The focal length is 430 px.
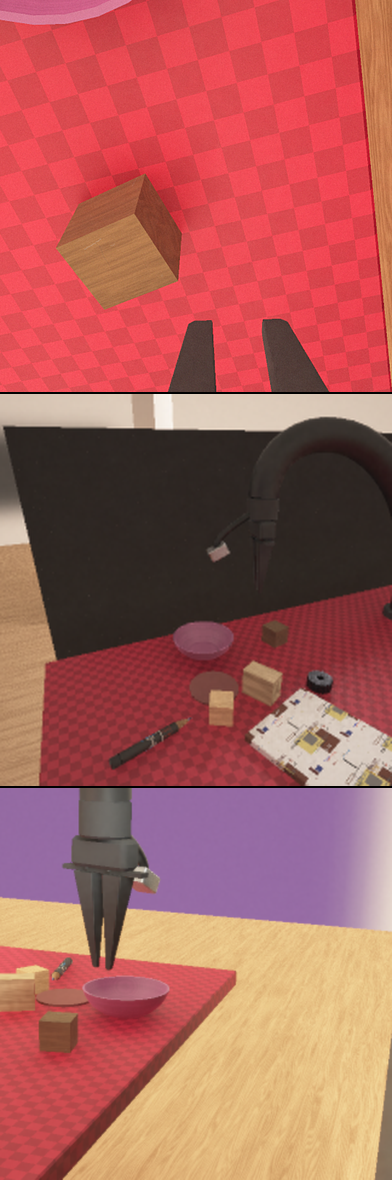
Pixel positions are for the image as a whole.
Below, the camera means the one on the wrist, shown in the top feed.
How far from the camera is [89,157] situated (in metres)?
0.214

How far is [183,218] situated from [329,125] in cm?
8.9

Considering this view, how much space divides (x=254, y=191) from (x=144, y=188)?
5.8 cm

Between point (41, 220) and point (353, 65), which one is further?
point (41, 220)

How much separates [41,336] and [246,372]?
137mm

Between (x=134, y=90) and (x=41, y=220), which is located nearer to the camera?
(x=134, y=90)

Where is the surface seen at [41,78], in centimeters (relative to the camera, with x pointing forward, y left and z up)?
(19.6, 7.1, 5.4)

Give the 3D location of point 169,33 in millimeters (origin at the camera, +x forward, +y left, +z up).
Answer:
(186, 12, 71)

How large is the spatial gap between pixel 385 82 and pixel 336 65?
0.757m

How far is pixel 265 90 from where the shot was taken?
0.197 meters

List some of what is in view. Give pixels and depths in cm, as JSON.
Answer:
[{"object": "cube", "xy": [122, 243], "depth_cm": 18.9}]

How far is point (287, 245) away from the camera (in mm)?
238

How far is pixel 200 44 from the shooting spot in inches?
7.41

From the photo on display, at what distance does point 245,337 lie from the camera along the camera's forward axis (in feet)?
0.892

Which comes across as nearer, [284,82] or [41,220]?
[284,82]

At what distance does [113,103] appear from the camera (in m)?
0.201

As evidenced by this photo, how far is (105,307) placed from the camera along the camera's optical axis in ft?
0.680

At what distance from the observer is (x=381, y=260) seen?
1066mm
